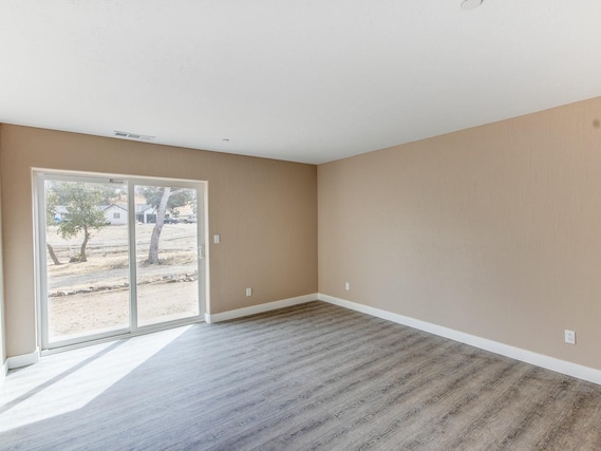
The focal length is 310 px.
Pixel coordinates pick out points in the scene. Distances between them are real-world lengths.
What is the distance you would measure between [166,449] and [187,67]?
2565 mm

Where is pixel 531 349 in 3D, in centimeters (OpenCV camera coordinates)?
(236, 126, 310)

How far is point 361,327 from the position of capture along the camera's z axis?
4303 mm

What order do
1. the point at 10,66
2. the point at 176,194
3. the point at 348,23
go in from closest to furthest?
the point at 348,23, the point at 10,66, the point at 176,194

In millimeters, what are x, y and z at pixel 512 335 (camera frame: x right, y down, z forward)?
(2266, 1171, 3250)

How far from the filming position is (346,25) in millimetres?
1709

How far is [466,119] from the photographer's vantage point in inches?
129

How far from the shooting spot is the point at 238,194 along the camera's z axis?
4.92 m

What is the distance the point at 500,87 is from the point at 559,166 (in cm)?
111

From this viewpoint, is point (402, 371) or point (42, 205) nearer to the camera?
point (402, 371)

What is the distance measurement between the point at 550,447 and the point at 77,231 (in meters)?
4.88

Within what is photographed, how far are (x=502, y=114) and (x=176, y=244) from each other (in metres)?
4.31

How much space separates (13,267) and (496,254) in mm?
5113

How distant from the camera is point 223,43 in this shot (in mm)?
1900

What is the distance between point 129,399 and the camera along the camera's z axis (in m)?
2.71

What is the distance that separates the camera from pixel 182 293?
15.1 ft

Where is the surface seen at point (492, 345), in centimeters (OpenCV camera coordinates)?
(215, 134, 341)

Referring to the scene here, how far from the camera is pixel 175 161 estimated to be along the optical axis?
439 centimetres

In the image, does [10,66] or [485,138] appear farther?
[485,138]

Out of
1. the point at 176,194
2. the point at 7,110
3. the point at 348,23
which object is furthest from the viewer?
the point at 176,194

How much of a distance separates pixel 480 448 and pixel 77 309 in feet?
14.1

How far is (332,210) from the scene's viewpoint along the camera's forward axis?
18.2ft

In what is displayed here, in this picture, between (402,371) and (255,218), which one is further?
(255,218)
